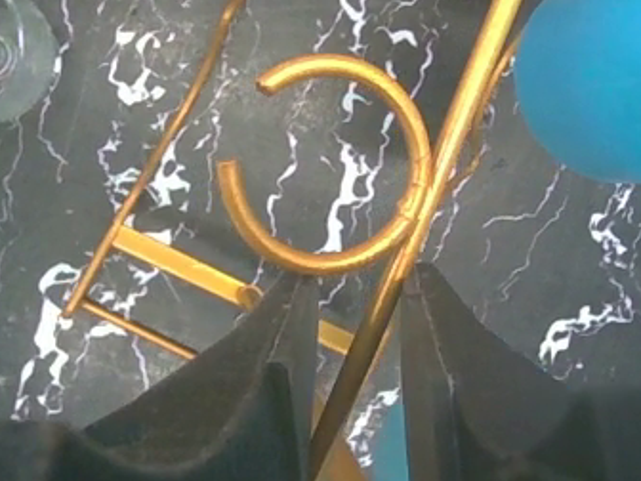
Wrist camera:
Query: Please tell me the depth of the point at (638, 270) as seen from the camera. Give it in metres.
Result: 0.500
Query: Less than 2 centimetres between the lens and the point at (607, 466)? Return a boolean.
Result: False
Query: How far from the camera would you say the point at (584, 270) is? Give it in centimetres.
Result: 49.6
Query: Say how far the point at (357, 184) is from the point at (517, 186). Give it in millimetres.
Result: 96
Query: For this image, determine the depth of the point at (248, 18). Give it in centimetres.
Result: 45.1
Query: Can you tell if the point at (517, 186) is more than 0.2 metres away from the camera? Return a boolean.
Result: True
